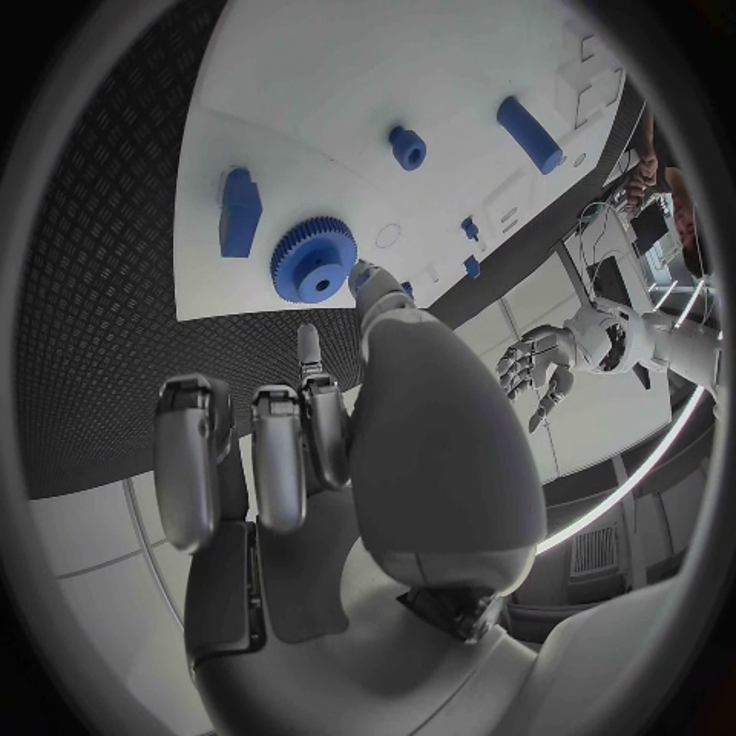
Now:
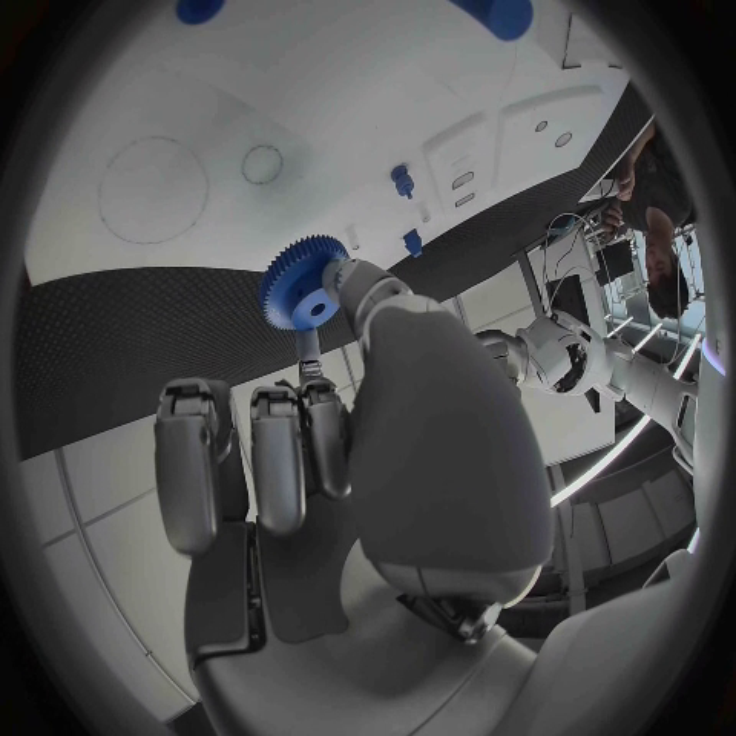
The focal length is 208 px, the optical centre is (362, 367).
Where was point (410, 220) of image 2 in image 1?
[470, 250]
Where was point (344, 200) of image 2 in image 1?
[430, 248]
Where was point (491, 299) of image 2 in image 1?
[535, 294]
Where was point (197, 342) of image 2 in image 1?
[295, 370]
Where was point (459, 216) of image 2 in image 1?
[505, 237]
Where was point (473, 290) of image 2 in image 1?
[516, 289]
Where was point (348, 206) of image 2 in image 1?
[432, 251]
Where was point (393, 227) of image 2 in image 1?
[458, 257]
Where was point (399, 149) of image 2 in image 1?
[468, 209]
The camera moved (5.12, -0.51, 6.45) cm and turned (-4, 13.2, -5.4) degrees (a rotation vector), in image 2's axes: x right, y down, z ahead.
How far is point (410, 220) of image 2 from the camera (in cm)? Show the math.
Same point in image 1: (470, 250)
Lens distortion: too large to triangulate
Depth by eye ≈ 21.4 cm
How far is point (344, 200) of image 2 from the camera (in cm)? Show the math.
Same point in image 1: (430, 248)
Lens distortion: too large to triangulate
Depth by eye ≈ 14.8 cm
